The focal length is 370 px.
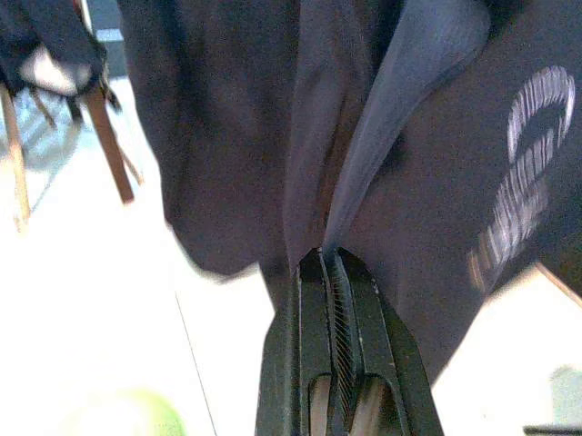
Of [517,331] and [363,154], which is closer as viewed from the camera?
[363,154]

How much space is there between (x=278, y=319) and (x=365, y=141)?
4.9 centimetres

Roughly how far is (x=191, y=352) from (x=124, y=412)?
0.17 metres

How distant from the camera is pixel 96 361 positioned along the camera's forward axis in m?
0.79

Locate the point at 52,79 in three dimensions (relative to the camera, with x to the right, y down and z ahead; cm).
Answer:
(-62.1, -34.9, 95.0)

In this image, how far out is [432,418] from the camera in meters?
0.06

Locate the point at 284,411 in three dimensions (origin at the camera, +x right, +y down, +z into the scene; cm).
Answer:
(-0.1, 3.3, 6.1)

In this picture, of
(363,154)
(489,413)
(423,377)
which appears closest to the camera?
(423,377)

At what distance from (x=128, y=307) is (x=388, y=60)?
927mm

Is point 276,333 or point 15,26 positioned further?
point 15,26

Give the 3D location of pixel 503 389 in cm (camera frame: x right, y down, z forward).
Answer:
(46.5, 38.5, 80.1)

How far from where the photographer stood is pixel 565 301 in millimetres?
959

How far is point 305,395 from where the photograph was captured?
6.3 centimetres

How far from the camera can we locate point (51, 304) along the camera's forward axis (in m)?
0.87

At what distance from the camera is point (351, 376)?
68 mm

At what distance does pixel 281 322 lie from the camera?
0.08 metres

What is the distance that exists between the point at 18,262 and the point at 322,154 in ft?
3.63

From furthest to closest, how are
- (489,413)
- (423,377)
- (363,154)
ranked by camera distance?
(489,413)
(363,154)
(423,377)

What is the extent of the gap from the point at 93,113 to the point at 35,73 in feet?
0.64

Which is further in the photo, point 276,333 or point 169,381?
point 169,381

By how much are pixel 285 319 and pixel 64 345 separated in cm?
93.0

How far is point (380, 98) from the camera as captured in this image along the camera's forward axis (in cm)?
9.4

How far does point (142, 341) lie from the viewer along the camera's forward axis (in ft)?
2.71
